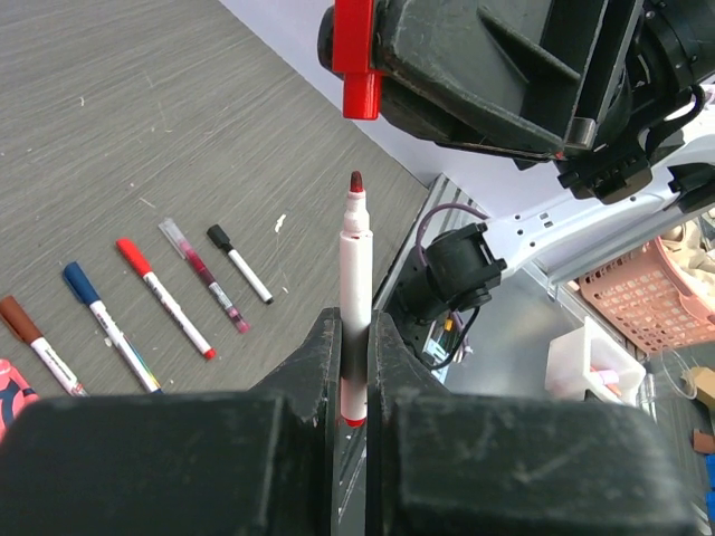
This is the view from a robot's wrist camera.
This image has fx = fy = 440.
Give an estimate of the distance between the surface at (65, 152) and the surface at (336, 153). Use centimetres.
~35.5 cm
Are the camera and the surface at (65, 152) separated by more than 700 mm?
Nope
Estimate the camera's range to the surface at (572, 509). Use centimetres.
~3.0 cm
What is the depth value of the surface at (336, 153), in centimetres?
~66.6 cm
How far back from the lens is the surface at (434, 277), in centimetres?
~50.6 cm
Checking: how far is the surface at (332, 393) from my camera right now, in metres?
~0.082 m
